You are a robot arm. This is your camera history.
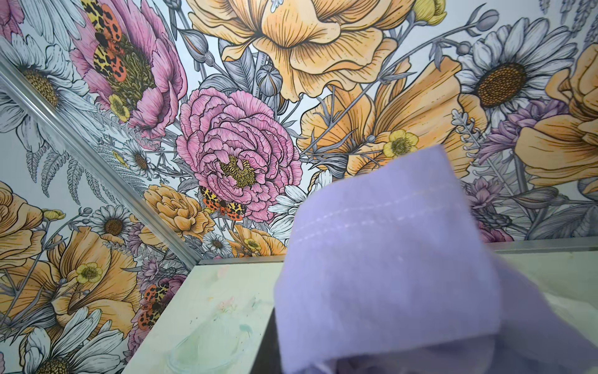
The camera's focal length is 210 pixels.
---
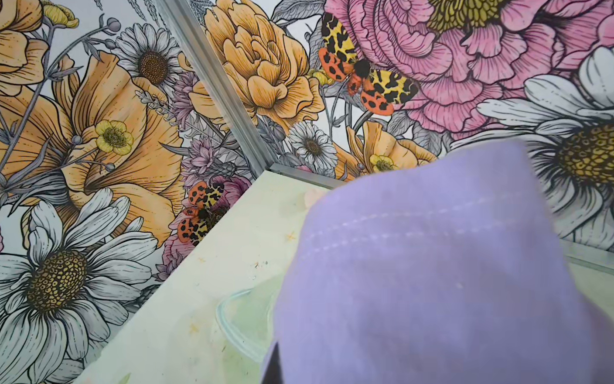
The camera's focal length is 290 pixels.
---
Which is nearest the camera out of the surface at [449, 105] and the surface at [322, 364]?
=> the surface at [322, 364]
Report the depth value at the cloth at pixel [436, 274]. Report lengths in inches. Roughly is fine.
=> 3 inches
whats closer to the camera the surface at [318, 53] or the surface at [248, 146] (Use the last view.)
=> the surface at [318, 53]
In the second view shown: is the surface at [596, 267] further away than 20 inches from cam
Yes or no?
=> no
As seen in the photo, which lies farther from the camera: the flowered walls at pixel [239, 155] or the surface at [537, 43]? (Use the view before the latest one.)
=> the flowered walls at pixel [239, 155]
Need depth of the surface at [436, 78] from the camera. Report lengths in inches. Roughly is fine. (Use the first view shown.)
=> 12 inches
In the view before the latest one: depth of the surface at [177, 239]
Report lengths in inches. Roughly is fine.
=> 34 inches
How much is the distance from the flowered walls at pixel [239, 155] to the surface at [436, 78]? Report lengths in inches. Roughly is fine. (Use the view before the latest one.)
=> 16 inches
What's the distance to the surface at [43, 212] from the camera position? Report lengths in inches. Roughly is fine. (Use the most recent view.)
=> 19 inches
